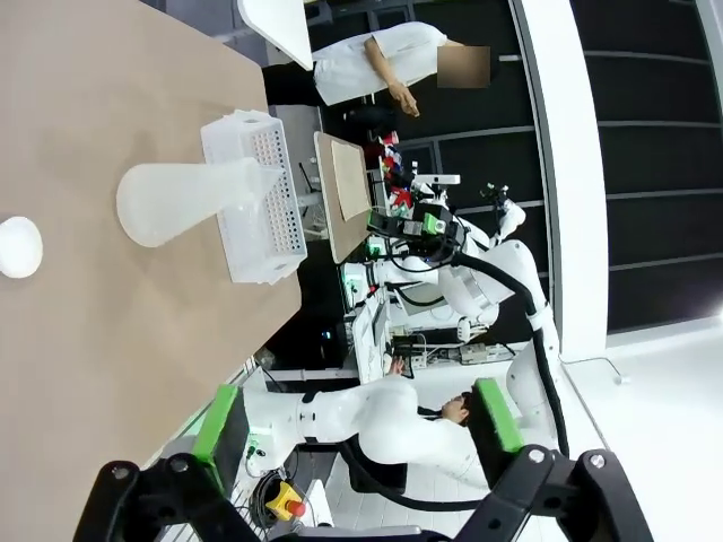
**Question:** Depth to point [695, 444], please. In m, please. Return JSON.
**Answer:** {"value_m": 2.48}

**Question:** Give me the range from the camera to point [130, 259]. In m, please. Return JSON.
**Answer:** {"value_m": 0.43}

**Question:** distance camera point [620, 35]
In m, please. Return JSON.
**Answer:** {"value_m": 3.62}

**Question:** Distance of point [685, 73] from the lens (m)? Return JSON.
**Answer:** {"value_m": 3.52}

